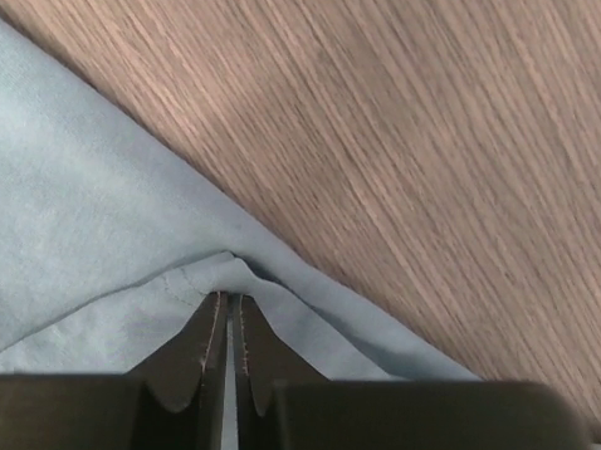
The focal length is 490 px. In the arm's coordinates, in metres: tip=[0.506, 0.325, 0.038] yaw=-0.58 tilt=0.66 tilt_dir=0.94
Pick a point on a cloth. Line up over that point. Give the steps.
Cloth: at (18, 231)
Going straight down, the gripper lands at: (227, 298)
Gap right in the picture ≈ -0.066 m
Gap up in the picture ≈ 0.020 m
Picture right, in the arm's axes = (cos(yaw), sin(yaw)) = (cos(-0.58), sin(-0.58)) = (0.836, -0.548)
Picture up, in the arm's axes = (-sin(yaw), cos(yaw)) = (0.548, 0.836)
Move = gap right × picture right + gap up × picture up = -0.066 × (0.836, -0.548) + 0.020 × (0.548, 0.836) = (-0.044, 0.053) m
Goal = tip + move = (0.506, 0.325) + (-0.044, 0.053) = (0.462, 0.378) m
Distance to move = √((-0.044)² + 0.053²) = 0.069 m
Lined up to begin with (within 0.02 m)? 0.069 ≥ 0.02, so no
